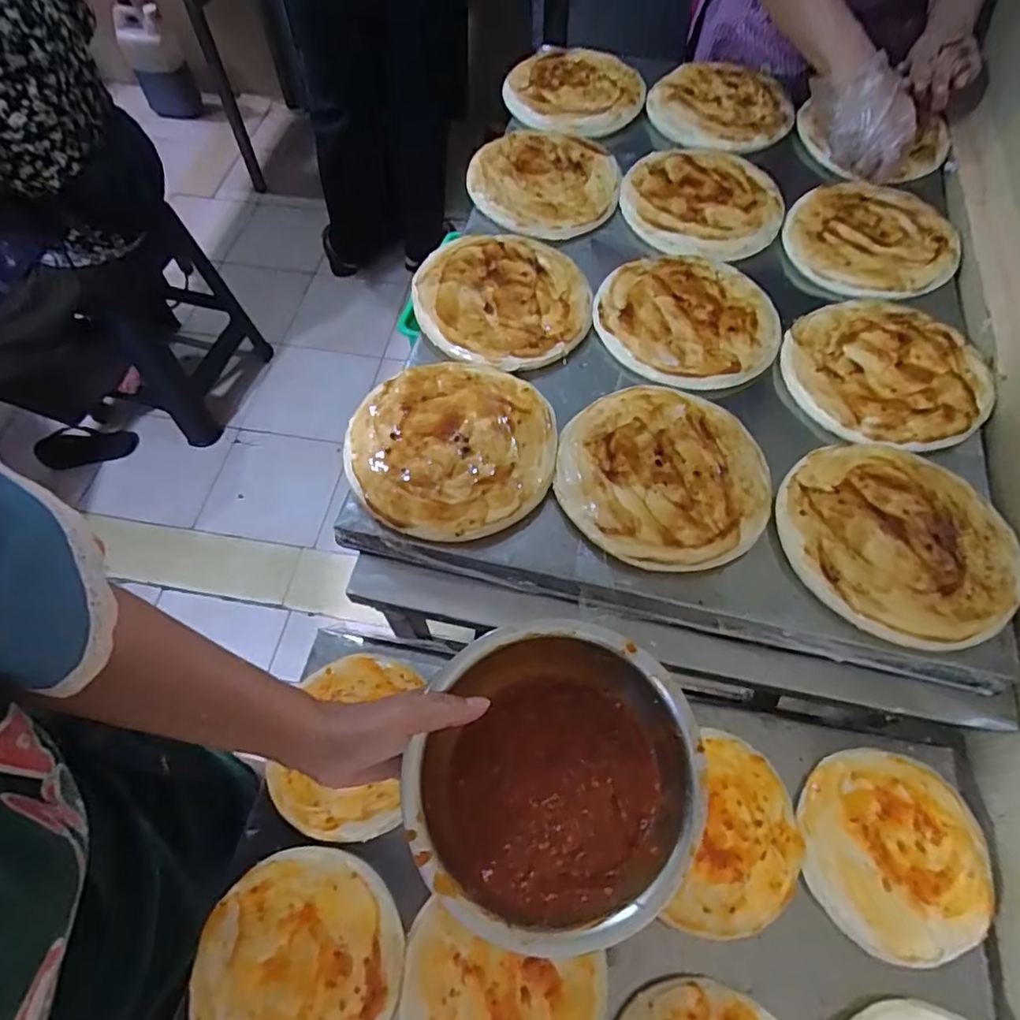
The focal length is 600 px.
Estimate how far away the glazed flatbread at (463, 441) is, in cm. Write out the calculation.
Edge pixels: (343, 448), (557, 448)
Real size ≈ 20.9 cm
Size in the image = 557 - 343 = 214 px
Distance = focal length × real size / size in the image = 600 × 20.9 / 214 = 58.6 cm
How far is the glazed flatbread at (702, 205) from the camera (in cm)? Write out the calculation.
Edge pixels: (620, 191), (785, 215)
Real size ≈ 21.3 cm
Size in the image = √((785 - 620)² + (215 - 191)²) = 167 px
Distance = focal length × real size / size in the image = 600 × 21.3 / 167 = 76.5 cm
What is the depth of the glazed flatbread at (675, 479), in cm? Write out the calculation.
Edge pixels: (552, 483), (772, 483)
Real size ≈ 20.7 cm
Size in the image = 772 - 552 = 220 px
Distance = focal length × real size / size in the image = 600 × 20.7 / 220 = 56.5 cm
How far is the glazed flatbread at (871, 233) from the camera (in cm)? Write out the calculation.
Edge pixels: (781, 234), (961, 246)
Real size ≈ 22.1 cm
Size in the image = √((961 - 781)² + (246 - 234)²) = 180 px
Distance = focal length × real size / size in the image = 600 × 22.1 / 180 = 73.7 cm
